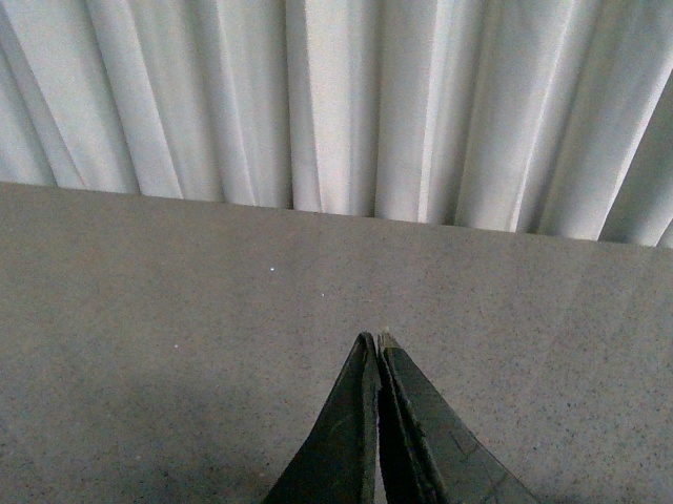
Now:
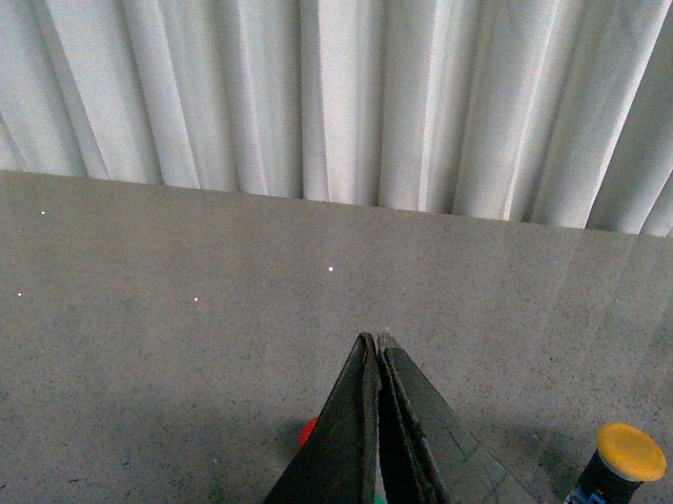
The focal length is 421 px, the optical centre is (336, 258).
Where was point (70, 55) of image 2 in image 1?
[32, 55]
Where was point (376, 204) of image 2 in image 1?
[373, 215]
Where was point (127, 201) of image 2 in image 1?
[103, 213]
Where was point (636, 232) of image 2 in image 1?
[654, 244]
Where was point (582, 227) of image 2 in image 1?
[594, 239]
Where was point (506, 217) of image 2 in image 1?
[513, 229]
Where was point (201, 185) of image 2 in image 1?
[183, 195]
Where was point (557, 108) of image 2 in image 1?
[570, 112]
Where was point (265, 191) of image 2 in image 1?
[252, 201]
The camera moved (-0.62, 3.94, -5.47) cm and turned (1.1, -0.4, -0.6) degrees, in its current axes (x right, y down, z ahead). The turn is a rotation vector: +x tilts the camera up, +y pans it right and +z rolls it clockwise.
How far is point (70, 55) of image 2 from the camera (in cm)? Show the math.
Match in image 1: (32, 55)
Lens distortion: small
Corrected for the turn = (32, 55) rotated by (-1.1, 0.4, 0.6) degrees = (41, 63)
Shift in x = 41 − 70 = -29 px
Pixels from centre = 41 − 336 = -295 px
Depth = (focal length × move right − pixels from centre × move ahead) ÷ shift = (421 × (-0.62) − (-295) × (-5.47)) ÷ (-29) = (-261.02 − 1613.65) ÷ (-29) = -1874.67 ÷ (-29) = 64.6 cm
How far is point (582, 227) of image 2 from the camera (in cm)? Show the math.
Match in image 1: (594, 239)
Lens distortion: small
Corrected for the turn = (594, 239) rotated by (-1.1, 0.4, 0.6) degrees = (598, 250)
Shift in y = 250 − 227 = 23 px
Pixels from centre = 250 − 258 = -8 px
Depth = (focal length × move down − pixels from centre × move ahead) ÷ shift = (421 × 3.94 − (-8) × (-5.47)) ÷ 23 = (1658.74 − 43.76) ÷ 23 = 1614.98 ÷ 23 = 70.2 cm
